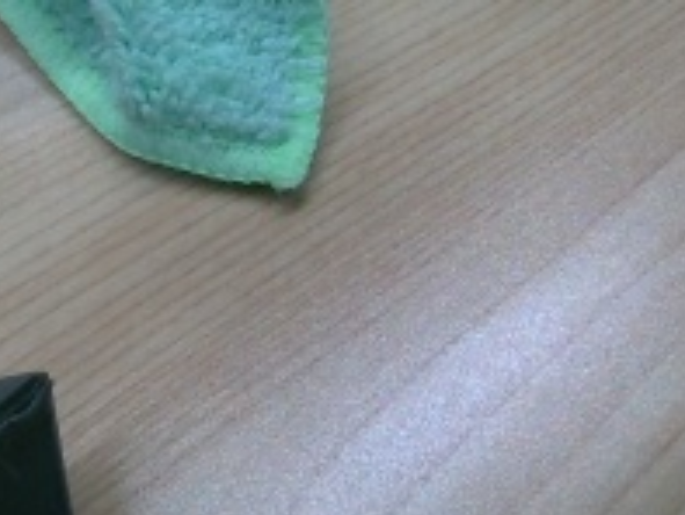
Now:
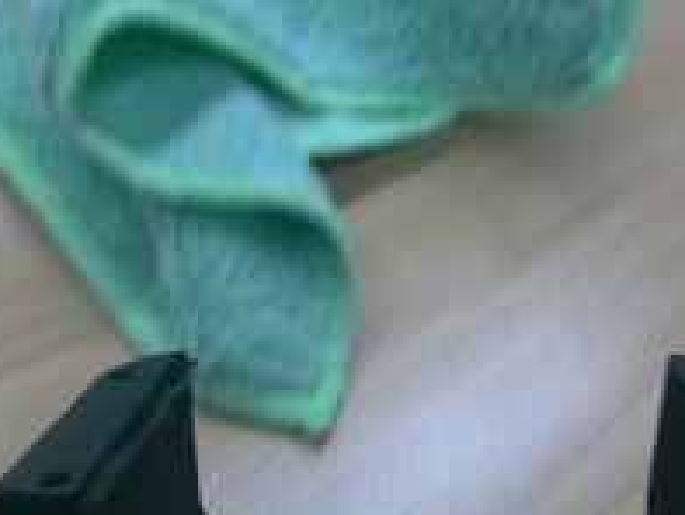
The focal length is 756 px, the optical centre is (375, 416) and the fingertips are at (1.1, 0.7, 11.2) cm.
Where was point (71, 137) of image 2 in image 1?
out of view
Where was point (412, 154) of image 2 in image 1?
out of view
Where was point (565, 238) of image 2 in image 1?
out of view
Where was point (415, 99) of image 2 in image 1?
out of view
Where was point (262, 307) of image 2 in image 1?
[214, 42]
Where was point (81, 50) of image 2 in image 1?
out of view
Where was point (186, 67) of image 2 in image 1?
out of view
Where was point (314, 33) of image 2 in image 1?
out of view
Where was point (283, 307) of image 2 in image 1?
[240, 41]
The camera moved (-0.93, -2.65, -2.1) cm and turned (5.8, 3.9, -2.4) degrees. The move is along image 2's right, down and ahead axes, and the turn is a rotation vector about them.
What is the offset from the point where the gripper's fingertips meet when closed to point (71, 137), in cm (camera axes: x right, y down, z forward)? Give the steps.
Same point in image 1: out of view, so can't triangulate
Depth ≈ 14.8 cm
Right of the camera = (x - centre x) × depth / focal length = (71 - 375) × 14.8 / 756 = -6.0 cm
Down from the camera = (y - centre y) × depth / focal length = (137 - 416) × 14.8 / 756 = -5.5 cm
From the fingertips = (right, down, depth) - fingertips = (-6.0, -5.5, 14.8) - (1.1, 0.7, 11.2) = (-7.1, -6.2, 3.6) cm
If I closed now, would that point be between the fingertips? no
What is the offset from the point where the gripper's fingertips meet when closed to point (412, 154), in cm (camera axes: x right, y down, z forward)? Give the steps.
Same point in image 1: out of view, so can't triangulate
Depth ≈ 17.8 cm
Right of the camera = (x - centre x) × depth / focal length = (412 - 375) × 17.8 / 756 = 0.9 cm
Down from the camera = (y - centre y) × depth / focal length = (154 - 416) × 17.8 / 756 = -6.2 cm
From the fingertips = (right, down, depth) - fingertips = (0.9, -6.2, 17.8) - (1.1, 0.7, 11.2) = (-0.2, -6.9, 6.6) cm
If I closed now, would that point be between the fingertips? no
